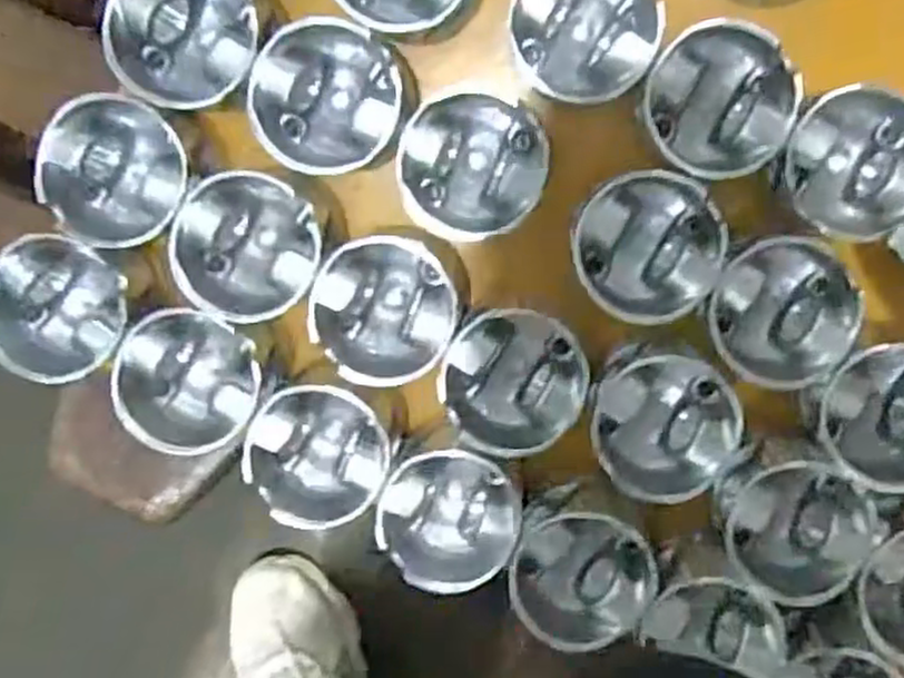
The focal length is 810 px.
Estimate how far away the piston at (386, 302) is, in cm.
51.0
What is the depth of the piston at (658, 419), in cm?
51.8
